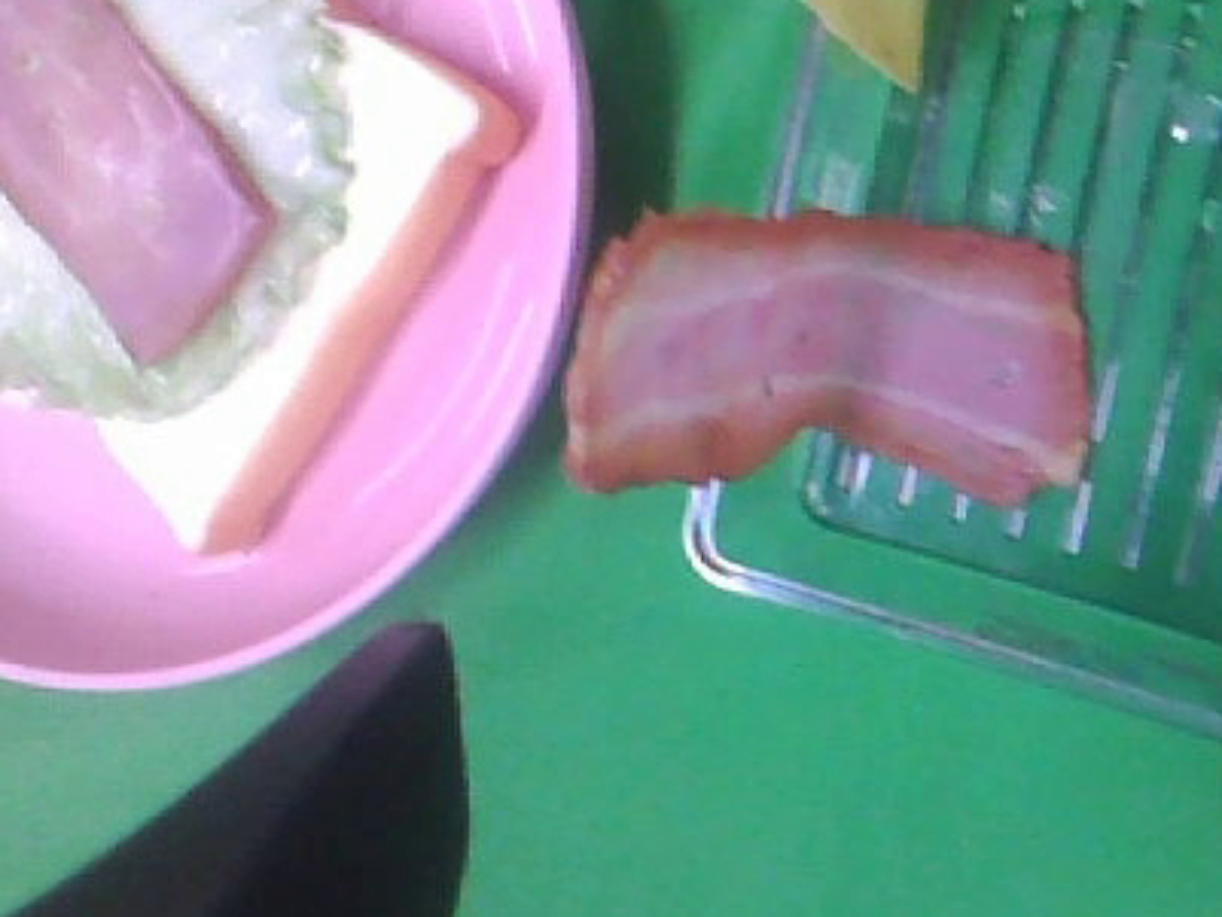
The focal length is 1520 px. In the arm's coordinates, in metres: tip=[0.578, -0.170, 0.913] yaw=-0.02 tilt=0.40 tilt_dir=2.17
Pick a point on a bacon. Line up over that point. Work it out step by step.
Bacon: at (930, 342)
Spot straight below the gripper: (1014, 460)
Offset right in the image ≈ -0.016 m
Offset up in the image ≈ 0.020 m
Image right, in the arm's axes = (cos(yaw), sin(yaw)) = (cos(-0.02), sin(-0.02)) = (1.000, -0.020)
Image up, in the arm's axes = (-sin(yaw), cos(yaw)) = (0.020, 1.000)
Move = offset right · image right + offset up · image up = -0.016 · (1.000, -0.020) + 0.020 · (0.020, 1.000) = (-0.016, 0.020) m
Goal = tip + move = (0.578, -0.170) + (-0.016, 0.020) = (0.562, -0.150) m
Distance to move = √((-0.016)² + 0.020²) = 0.026 m
Lined up already (within 0.02 m)? 0.026 ≥ 0.02, so no
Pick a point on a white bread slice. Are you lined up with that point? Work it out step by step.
White bread slice: at (220, 464)
Spot straight below the gripper: (1014, 460)
Offset right in the image ≈ -0.159 m
Offset up in the image ≈ -0.007 m
Image right, in the arm's axes = (cos(yaw), sin(yaw)) = (cos(-0.02), sin(-0.02)) = (1.000, -0.020)
Image up, in the arm's axes = (-sin(yaw), cos(yaw)) = (0.020, 1.000)
Move = offset right · image right + offset up · image up = -0.159 · (1.000, -0.020) + (-0.007) · (0.020, 1.000) = (-0.159, -0.004) m
Goal = tip + move = (0.578, -0.170) + (-0.159, -0.004) = (0.419, -0.174) m
Distance to move = √((-0.159)² + (-0.004)²) = 0.159 m
Lined up (within 0.02 m)? 0.159 ≥ 0.02, so no
